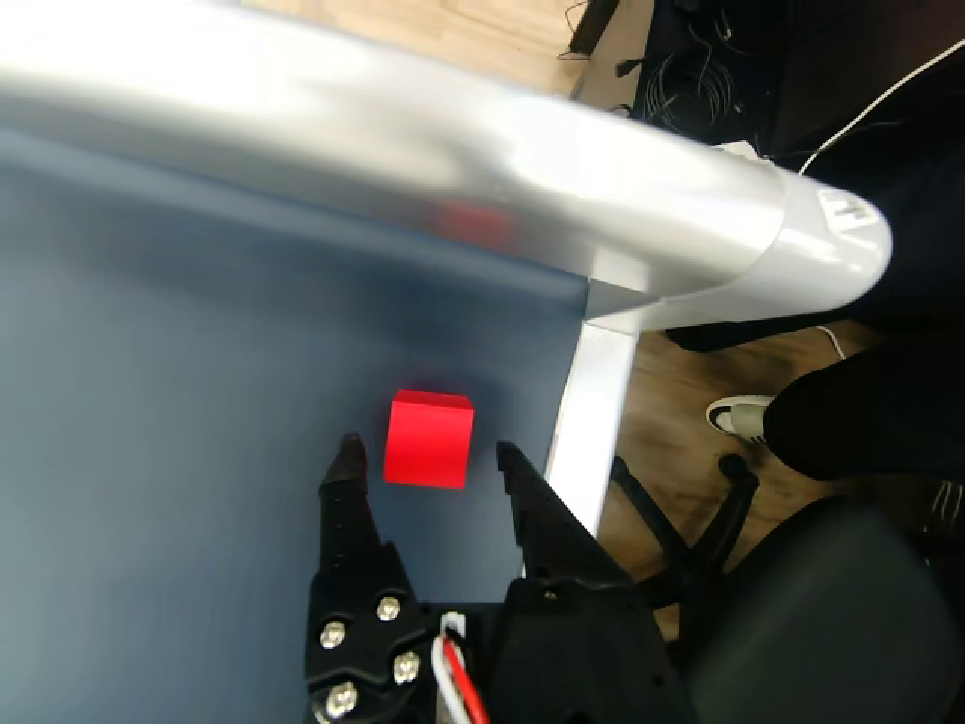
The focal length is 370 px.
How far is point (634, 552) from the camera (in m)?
0.972
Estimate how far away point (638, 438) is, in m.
0.988
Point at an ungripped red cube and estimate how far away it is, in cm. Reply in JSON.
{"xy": [430, 439], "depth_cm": 15.0}
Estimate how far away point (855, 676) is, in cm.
56.9
